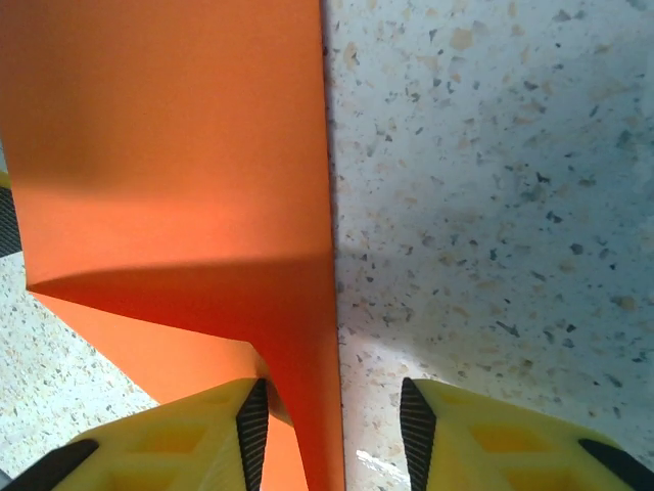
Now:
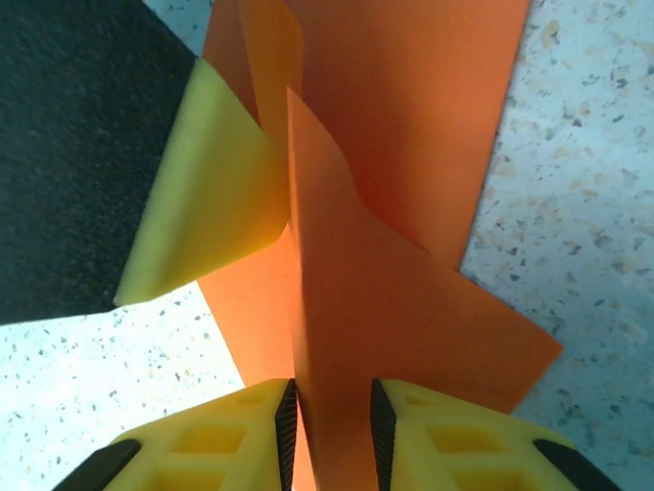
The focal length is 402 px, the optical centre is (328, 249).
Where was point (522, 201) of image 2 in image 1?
[361, 213]
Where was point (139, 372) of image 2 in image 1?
[121, 389]
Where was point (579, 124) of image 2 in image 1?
[390, 139]
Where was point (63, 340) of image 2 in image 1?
[57, 371]
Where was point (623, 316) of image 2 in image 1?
[454, 301]
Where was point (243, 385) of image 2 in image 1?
[199, 388]
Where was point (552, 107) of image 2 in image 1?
[366, 126]
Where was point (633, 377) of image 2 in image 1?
[469, 348]
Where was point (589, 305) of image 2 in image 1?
[428, 295]
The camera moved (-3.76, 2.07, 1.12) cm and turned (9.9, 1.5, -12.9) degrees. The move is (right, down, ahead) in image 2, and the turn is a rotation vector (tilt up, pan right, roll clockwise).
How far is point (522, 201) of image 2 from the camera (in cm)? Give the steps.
Match in image 1: (361, 213)
Lens distortion: small
With the camera's turn undone = (361, 213) rotated by (-9.9, -1.5, 12.9) degrees = (350, 289)
Parallax in x = 350 - 522 = -172 px
Pixels from centre = 350 - 328 = 22 px
Depth = (focal length × move right - pixels from centre × move ahead) / parallax = (402 × (-3.76) - 22 × 1.12) / (-172) = (-1511.52 - 24.64) / (-172) = -1536.16 / (-172) = 8.9 cm
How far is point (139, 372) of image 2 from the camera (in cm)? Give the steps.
Match in image 1: (121, 389)
Lens distortion: small
With the camera's turn undone = (121, 389) rotated by (-9.9, -1.5, 12.9) degrees = (56, 418)
Parallax in x = 56 - 139 = -83 px
Pixels from centre = 56 - 328 = -272 px
Depth = (focal length × move right - pixels from centre × move ahead) / parallax = (402 × (-3.76) - (-272) × 1.12) / (-83) = (-1511.52 - (-304.64)) / (-83) = -1206.88 / (-83) = 14.5 cm
